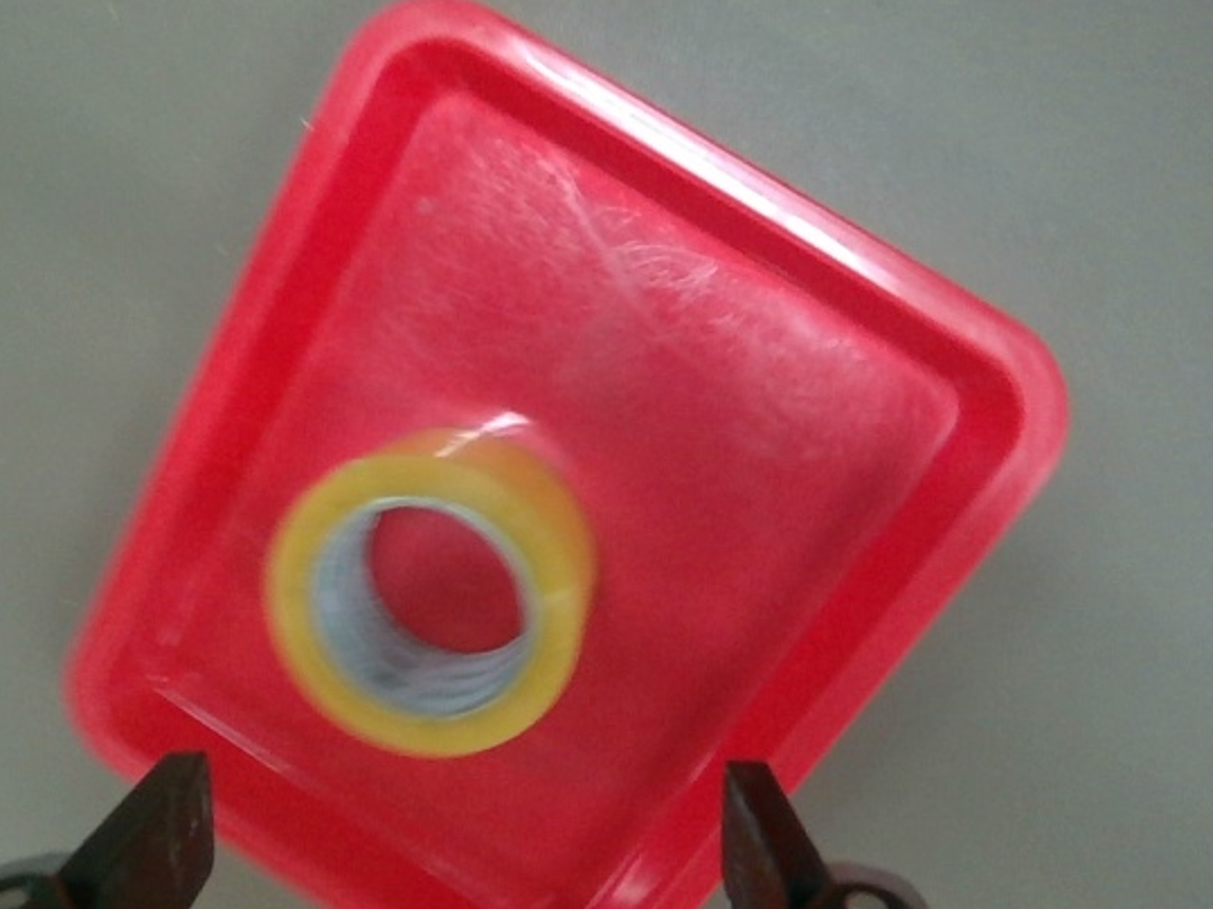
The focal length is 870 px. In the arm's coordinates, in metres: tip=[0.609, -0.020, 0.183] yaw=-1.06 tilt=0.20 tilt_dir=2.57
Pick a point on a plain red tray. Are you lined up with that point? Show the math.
Plain red tray: at (793, 426)
Spot straight below the gripper: (563, 561)
Error right in the image: about 0.078 m
Error up in the image: about 0.039 m
Image right, in the arm's axes = (cos(yaw), sin(yaw)) = (cos(-1.06), sin(-1.06)) = (0.489, -0.872)
Image up, in the arm's axes = (-sin(yaw), cos(yaw)) = (0.872, 0.489)
Move = error right * image right + error up * image up = 0.078 * (0.489, -0.872) + 0.039 * (0.872, 0.489) = (0.072, -0.049) m
New position = tip + move = (0.609, -0.020) + (0.072, -0.049) = (0.681, -0.069) m
Length of the move = sqrt(0.072^2 + (-0.049)^2) = 0.087 m
Lined up (within 0.02 m)? 0.087 >= 0.02, so no
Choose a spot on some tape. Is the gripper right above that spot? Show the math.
Tape: at (415, 696)
Spot straight below the gripper: (563, 561)
Error right in the image: about -0.057 m
Error up in the image: about -0.059 m
Image right, in the arm's axes = (cos(yaw), sin(yaw)) = (cos(-1.06), sin(-1.06)) = (0.489, -0.872)
Image up, in the arm's axes = (-sin(yaw), cos(yaw)) = (0.872, 0.489)
Move = error right * image right + error up * image up = -0.057 * (0.489, -0.872) + (-0.059) * (0.872, 0.489) = (-0.079, 0.021) m
New position = tip + move = (0.609, -0.020) + (-0.079, 0.021) = (0.530, 0.001) m
Length of the move = sqrt((-0.079)^2 + 0.021^2) = 0.082 m
Lined up (within 0.02 m)? 0.082 >= 0.02, so no
